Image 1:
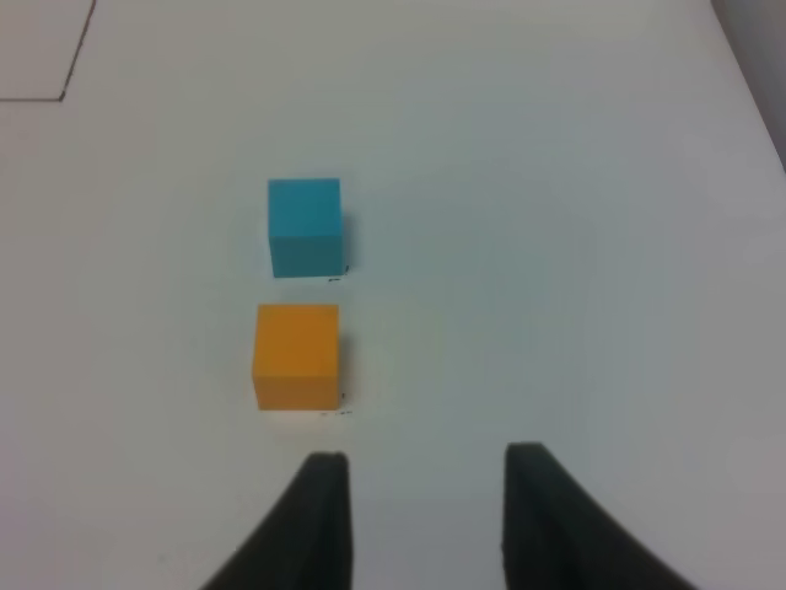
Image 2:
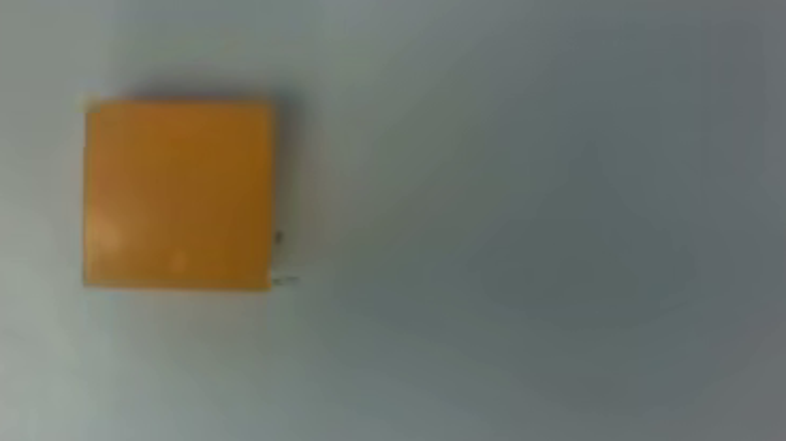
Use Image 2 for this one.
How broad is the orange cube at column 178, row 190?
0.042 metres.

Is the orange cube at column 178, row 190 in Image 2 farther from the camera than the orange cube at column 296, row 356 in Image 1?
Nope.

